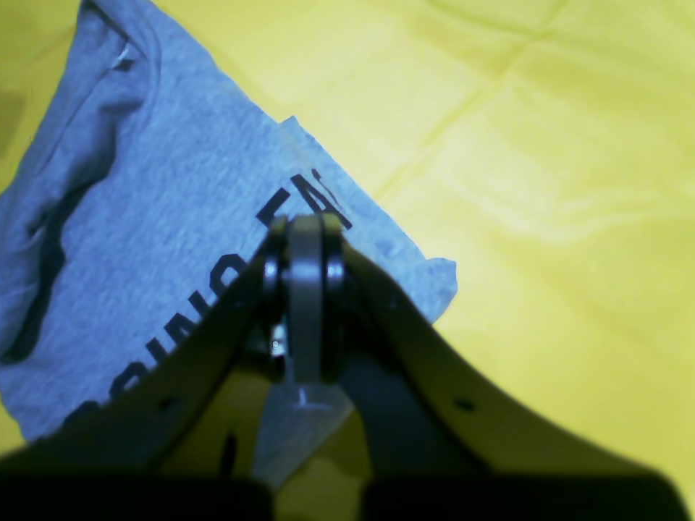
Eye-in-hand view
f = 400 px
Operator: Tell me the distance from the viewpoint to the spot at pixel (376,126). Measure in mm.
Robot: ~244 millimetres
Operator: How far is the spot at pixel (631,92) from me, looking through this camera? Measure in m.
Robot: ~0.275 metres
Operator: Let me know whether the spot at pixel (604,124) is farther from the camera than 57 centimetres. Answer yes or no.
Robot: No
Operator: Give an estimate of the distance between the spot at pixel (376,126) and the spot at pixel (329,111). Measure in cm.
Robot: ~3.0 centimetres
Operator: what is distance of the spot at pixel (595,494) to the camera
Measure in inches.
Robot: ~1.6 inches
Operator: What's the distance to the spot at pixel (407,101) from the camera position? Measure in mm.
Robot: ~250 millimetres
